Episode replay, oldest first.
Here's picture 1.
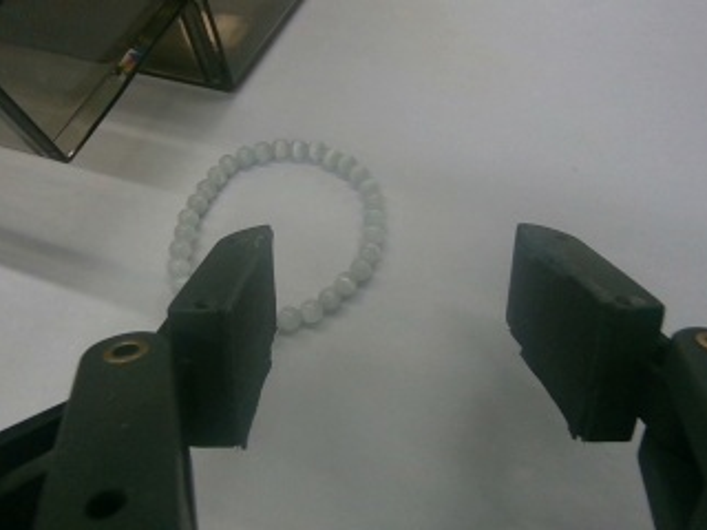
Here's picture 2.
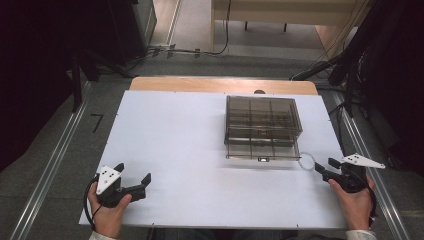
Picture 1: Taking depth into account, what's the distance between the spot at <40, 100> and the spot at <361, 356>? 90 millimeters
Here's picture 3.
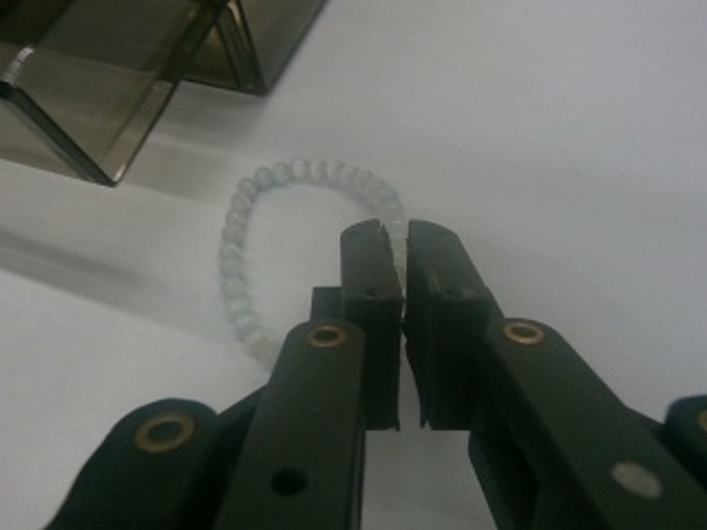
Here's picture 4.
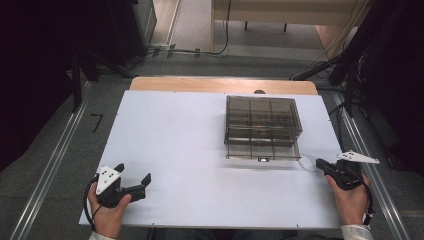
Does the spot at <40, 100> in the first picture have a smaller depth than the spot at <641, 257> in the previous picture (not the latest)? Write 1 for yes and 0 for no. 1
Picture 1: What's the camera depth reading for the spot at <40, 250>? 138 millimeters
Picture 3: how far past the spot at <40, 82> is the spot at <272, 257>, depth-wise 46 millimeters
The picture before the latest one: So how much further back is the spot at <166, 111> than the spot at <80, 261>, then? 28 millimeters
